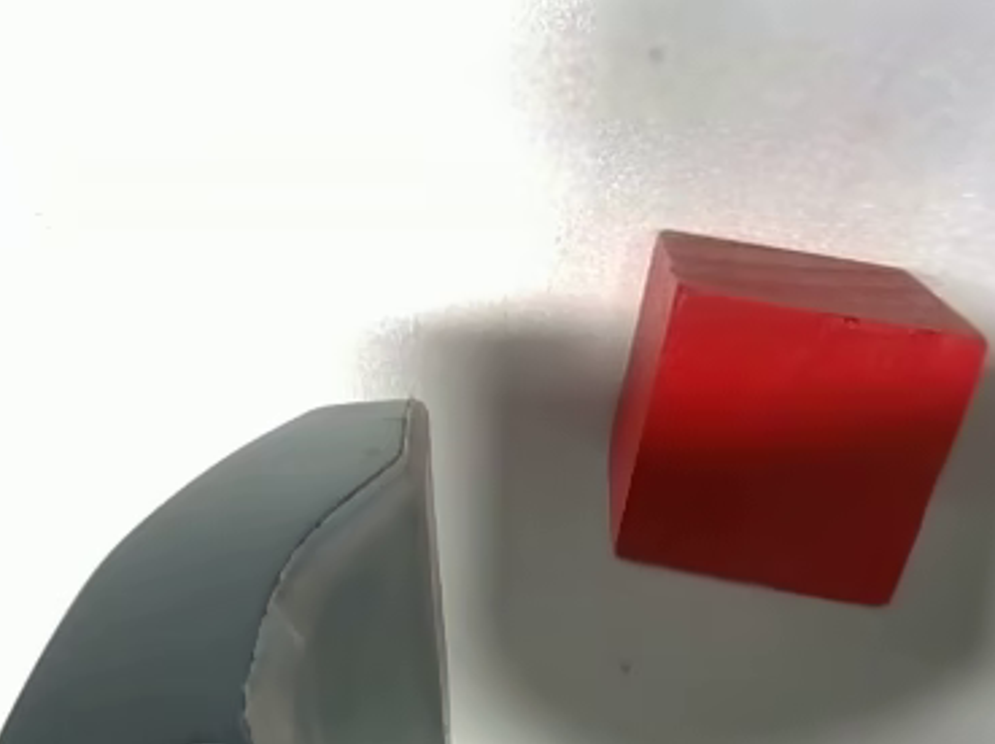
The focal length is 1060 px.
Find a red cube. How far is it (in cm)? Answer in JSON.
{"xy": [796, 392], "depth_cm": 13.7}
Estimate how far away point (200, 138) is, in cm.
17.3
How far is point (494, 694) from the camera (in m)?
0.213
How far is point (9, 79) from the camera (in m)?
0.174
